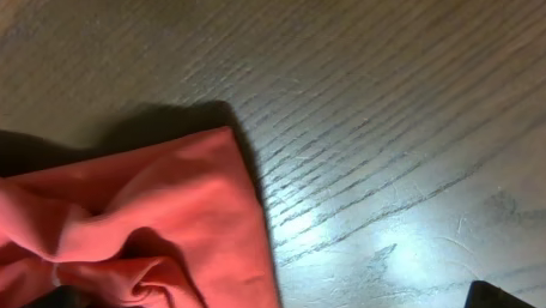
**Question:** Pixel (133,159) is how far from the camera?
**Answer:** 18 cm.

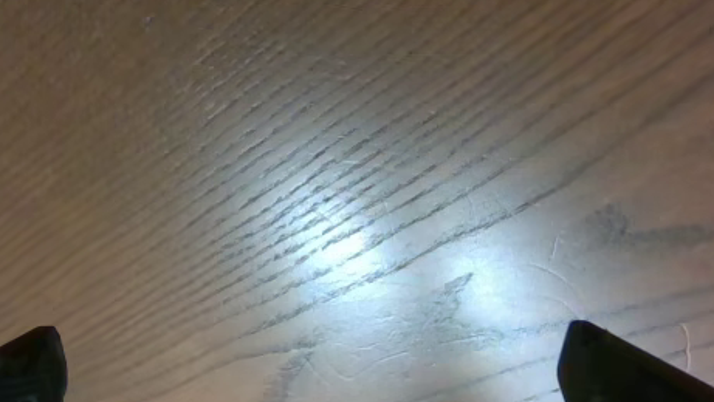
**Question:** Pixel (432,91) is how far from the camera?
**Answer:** 17 cm.

